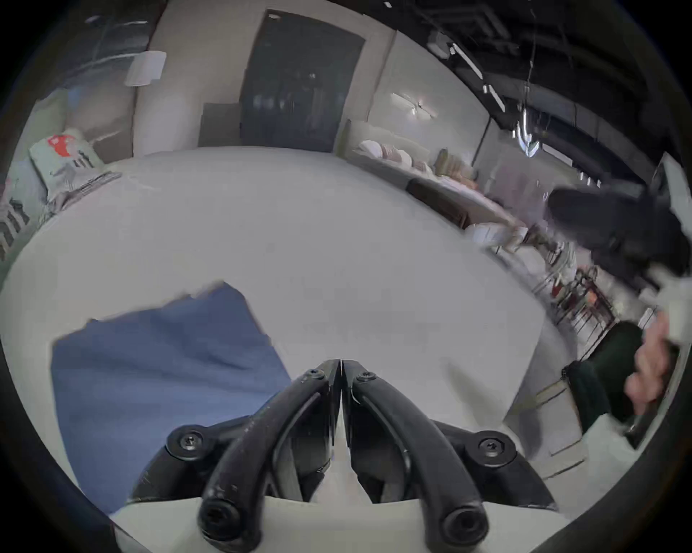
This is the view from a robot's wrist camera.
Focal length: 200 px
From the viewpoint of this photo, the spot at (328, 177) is 28 inches away.
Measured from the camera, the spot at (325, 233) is 14 inches away.
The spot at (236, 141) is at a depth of 55 inches.
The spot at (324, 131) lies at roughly 96 inches from the camera.
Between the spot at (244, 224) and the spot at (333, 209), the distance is 8 inches.
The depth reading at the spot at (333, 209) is 18 inches.
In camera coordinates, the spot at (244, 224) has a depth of 12 inches.
